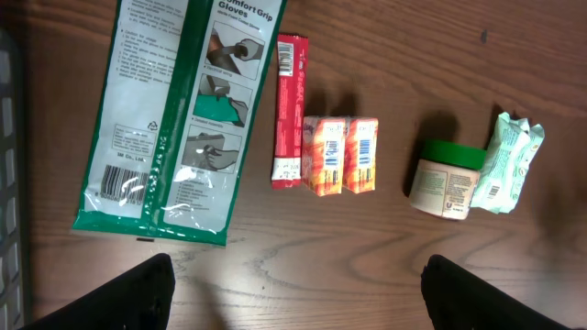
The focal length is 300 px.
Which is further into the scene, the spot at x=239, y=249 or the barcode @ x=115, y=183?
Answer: The spot at x=239, y=249 lies farther out.
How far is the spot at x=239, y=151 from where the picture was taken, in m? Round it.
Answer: I'd say 0.30 meters.
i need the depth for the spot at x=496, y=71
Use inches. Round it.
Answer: I'd say 15 inches.
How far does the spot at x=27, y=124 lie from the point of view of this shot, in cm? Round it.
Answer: It's roughly 25 centimeters from the lens.
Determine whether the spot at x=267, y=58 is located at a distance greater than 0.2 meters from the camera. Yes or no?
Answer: Yes
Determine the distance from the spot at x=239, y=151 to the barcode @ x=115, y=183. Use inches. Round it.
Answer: The distance is about 5 inches.
